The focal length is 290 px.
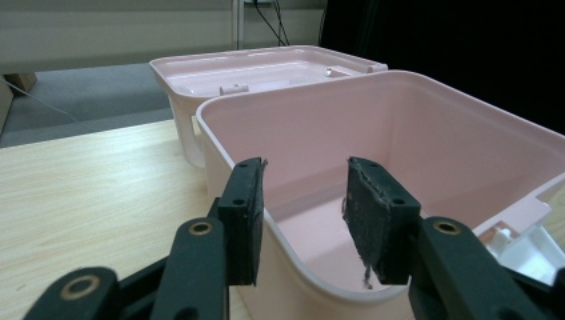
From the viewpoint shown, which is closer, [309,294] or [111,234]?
[309,294]

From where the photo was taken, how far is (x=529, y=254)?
14.3 centimetres

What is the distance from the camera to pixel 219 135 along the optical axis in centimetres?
20.6

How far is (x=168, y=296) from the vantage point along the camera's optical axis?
5.1cm

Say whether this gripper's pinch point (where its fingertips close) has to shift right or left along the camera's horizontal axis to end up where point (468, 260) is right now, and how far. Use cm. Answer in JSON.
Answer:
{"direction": "right", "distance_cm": 2.6}

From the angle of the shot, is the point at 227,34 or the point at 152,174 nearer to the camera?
the point at 152,174

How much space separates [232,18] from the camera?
1.43 metres

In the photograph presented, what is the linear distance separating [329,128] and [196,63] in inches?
7.03

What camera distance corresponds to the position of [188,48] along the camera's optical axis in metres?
1.43

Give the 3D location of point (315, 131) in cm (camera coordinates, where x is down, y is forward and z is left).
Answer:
(-2.5, 25.7, -3.0)

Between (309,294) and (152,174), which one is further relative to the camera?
(152,174)

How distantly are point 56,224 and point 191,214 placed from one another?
11.5 cm

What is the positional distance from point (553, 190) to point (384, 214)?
0.517ft

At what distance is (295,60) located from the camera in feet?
1.27

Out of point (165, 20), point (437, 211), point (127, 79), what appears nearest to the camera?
point (437, 211)

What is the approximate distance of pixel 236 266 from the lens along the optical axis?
0.248ft

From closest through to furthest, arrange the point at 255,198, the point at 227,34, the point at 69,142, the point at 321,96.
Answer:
the point at 255,198
the point at 321,96
the point at 69,142
the point at 227,34

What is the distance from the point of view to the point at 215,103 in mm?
192

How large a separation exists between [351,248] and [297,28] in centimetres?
158.0

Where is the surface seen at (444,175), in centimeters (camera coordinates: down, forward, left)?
(1.5, 26.4, -15.0)

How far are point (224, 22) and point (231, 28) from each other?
0.05 metres

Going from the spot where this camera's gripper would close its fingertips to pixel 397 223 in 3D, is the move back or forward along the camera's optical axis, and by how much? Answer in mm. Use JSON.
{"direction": "back", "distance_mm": 41}

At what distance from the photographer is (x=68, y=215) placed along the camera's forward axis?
261 mm

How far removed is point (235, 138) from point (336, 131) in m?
0.10

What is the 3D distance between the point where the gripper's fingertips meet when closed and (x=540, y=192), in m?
0.12

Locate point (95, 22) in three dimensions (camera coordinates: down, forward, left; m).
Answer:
(-0.571, 1.186, 0.772)

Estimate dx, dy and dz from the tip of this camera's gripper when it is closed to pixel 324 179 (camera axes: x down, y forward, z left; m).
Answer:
(0.014, 0.186, -0.034)
